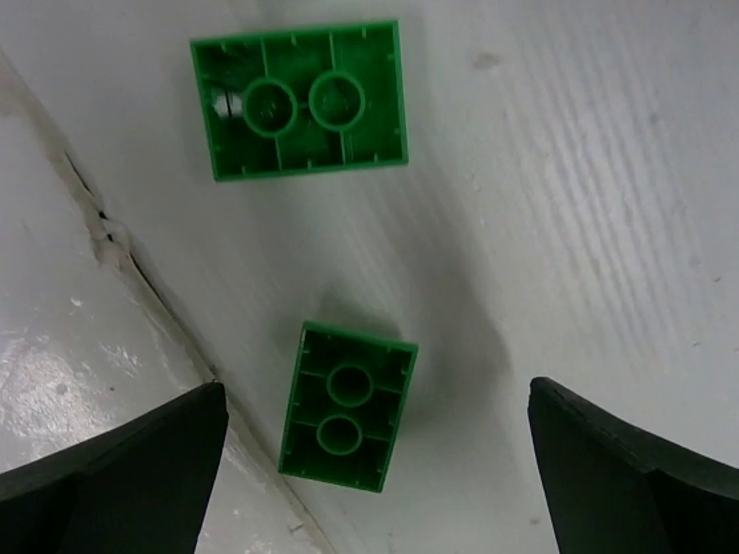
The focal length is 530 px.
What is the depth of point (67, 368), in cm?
16.4
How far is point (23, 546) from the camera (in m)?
0.068
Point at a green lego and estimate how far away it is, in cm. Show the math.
Pixel: (308, 100)
Edge pixels: (203, 110), (403, 91)
Span in pixels = √((403 − 203)² + (110 − 91)²) = 201 px
Physical span ≈ 4.6 cm
Depth = focal length × physical span ÷ span in pixels = 530 × 4.6 ÷ 201 = 12.1 cm
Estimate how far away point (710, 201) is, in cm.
14.7
